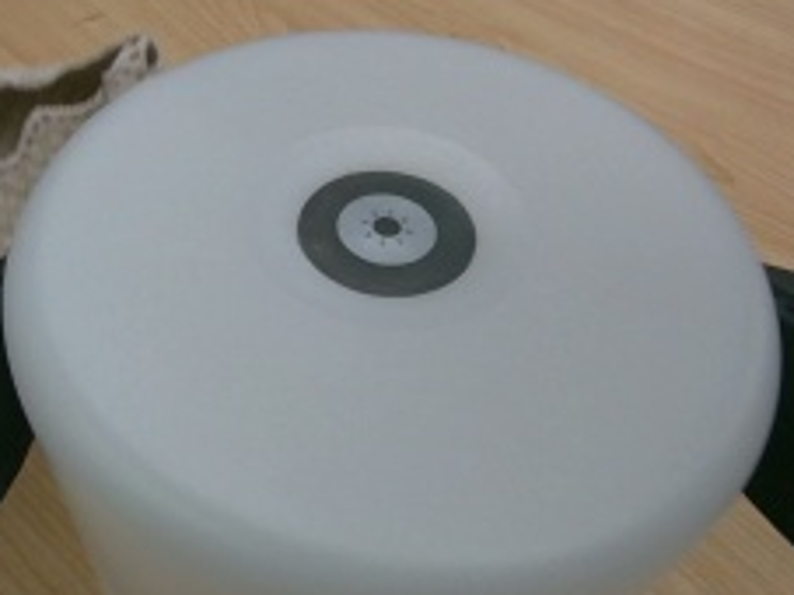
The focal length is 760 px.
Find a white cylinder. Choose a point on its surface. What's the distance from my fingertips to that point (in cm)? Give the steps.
Where the fingertips would meet: at (359, 285), depth ≈ 11.2 cm
White cylinder: at (397, 337), depth ≈ 6.5 cm
Ahead = object depth − fingertip depth = 6.5 − 11.2 = -4.7 cm
Right of the fingertips ≈ 0.0 cm
Down from the fingertips ≈ 0.2 cm
Total distance = √(ahead² + right² + down²) = √((-4.7)² + 0.0² + 0.2²) = 4.7 cm
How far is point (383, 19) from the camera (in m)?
0.347
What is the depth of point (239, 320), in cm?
6.6
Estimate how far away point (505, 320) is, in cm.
6.7
